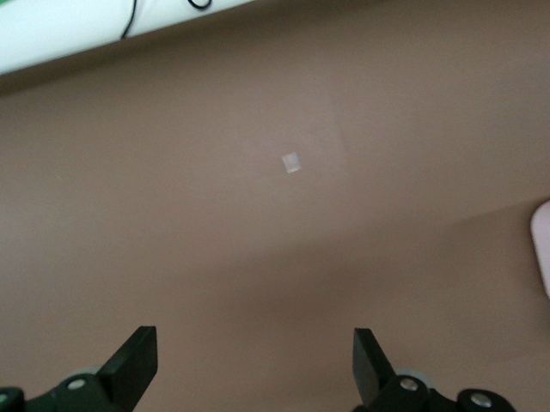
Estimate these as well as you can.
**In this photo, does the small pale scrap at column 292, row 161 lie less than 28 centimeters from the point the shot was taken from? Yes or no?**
no

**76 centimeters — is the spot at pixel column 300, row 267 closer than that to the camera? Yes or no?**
yes

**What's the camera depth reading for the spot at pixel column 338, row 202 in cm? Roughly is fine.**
56 centimeters

